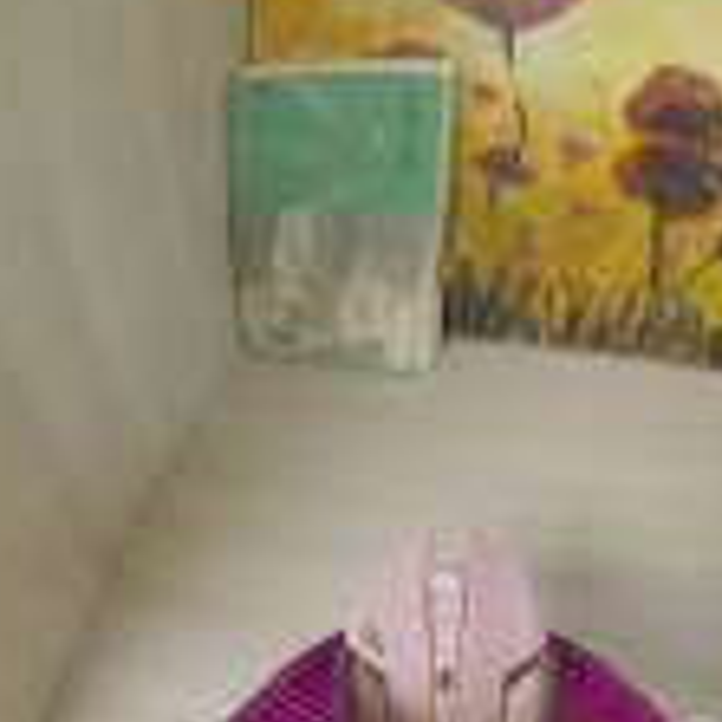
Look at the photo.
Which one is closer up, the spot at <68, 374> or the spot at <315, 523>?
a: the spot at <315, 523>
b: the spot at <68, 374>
b
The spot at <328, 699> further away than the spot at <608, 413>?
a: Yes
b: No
b
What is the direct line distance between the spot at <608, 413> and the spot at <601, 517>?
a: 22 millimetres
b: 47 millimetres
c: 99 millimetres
c
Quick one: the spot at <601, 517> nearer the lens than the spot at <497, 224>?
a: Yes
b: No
a
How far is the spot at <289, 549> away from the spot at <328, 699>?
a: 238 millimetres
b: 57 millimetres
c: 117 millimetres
a
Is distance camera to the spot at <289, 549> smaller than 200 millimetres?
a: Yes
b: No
b
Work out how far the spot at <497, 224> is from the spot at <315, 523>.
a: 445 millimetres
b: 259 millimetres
b
